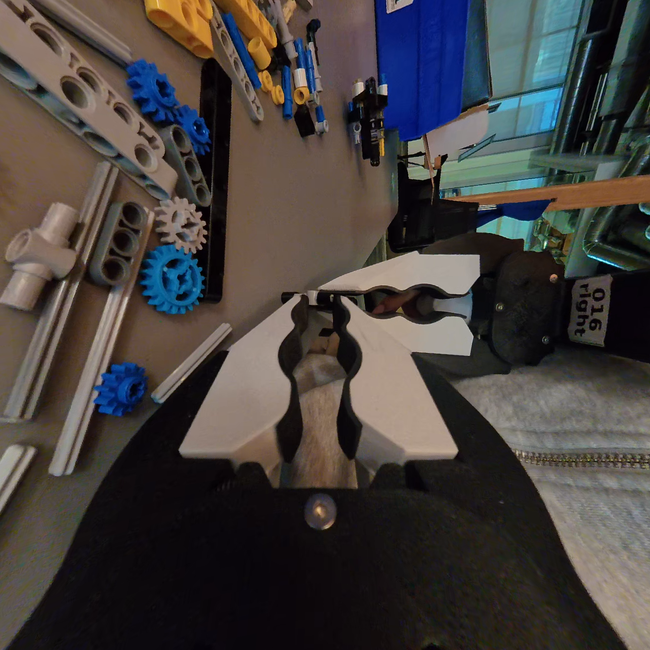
measured distance the long black beam at (214, 176) to the blue gear at (172, 278): 4.2 cm
point (114, 303) to point (239, 14) dist: 12.6 cm
the long black beam at (214, 176) camera range: 9.8 cm
point (349, 244)–point (196, 430) distance: 24.4 cm
point (308, 259)-the blue gear at (172, 278) closer to camera: The blue gear at (172, 278)
Distance (point (308, 259), point (42, 522)): 16.6 cm
